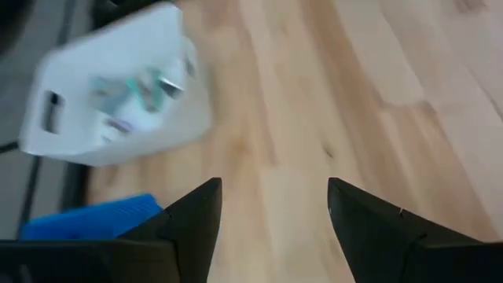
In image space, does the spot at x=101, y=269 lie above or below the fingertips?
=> The spot at x=101, y=269 appears below the fingertips in the photo.
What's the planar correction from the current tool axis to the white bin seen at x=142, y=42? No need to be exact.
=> You'd move 0.15 m left and 0.07 m up.
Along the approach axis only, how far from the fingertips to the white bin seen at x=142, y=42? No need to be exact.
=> Approx. 0.24 m.
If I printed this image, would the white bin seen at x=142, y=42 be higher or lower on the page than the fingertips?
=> The white bin seen at x=142, y=42 is higher in the image.
